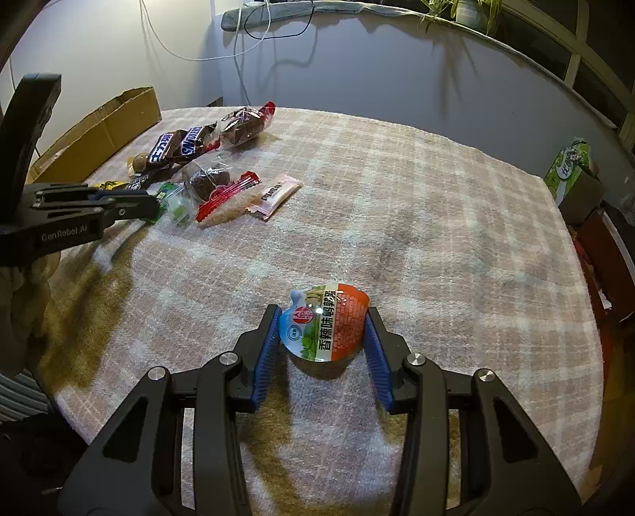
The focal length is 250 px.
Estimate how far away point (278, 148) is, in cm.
22.7
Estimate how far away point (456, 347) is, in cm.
11.3
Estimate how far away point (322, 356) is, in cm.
10.0
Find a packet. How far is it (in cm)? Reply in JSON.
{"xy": [322, 325], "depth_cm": 10.2}
